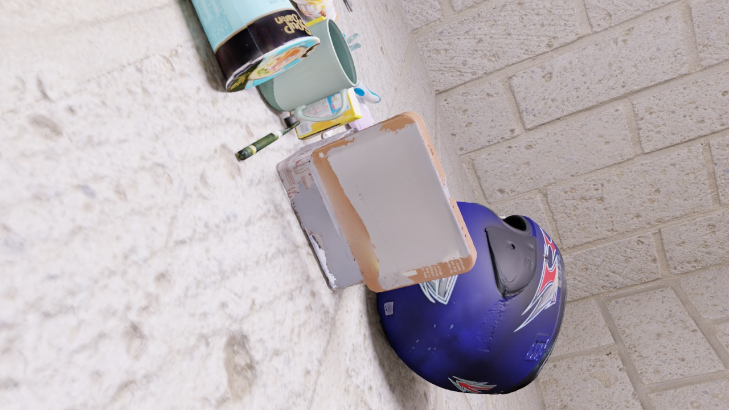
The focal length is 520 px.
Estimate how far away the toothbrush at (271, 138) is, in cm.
60.3
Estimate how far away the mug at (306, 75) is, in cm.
63.8
